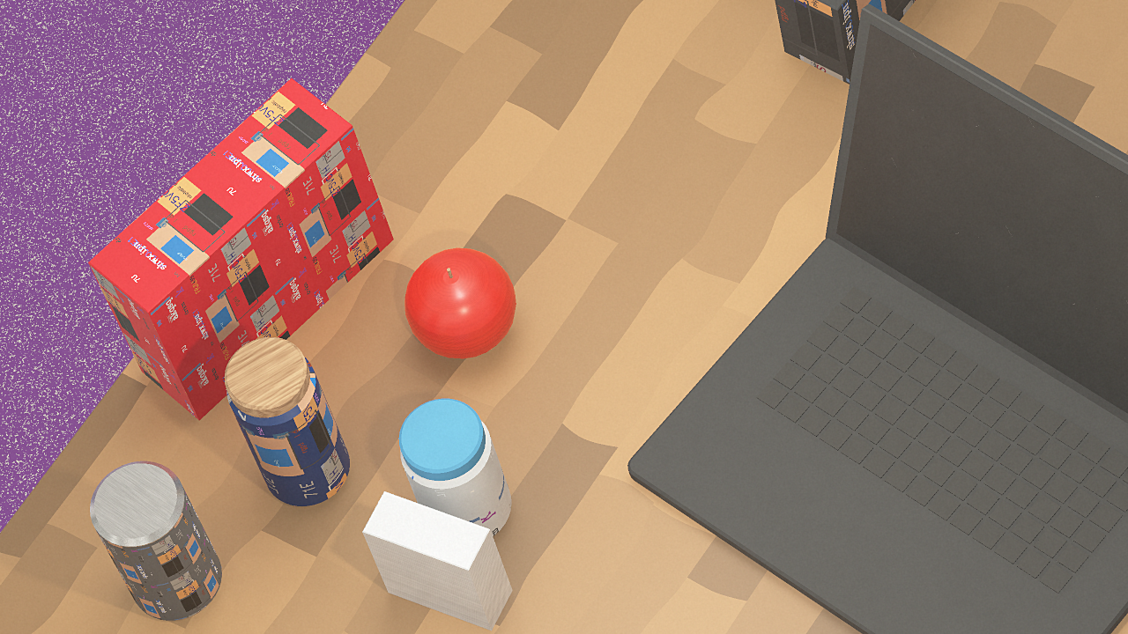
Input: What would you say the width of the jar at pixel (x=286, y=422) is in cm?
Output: Approximately 6 cm.
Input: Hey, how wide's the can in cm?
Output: Approximately 6 cm.
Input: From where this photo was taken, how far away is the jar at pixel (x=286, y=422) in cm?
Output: Approximately 273 cm.
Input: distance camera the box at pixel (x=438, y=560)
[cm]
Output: Approximately 269 cm.
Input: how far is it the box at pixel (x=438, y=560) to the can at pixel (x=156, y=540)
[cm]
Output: Approximately 19 cm.
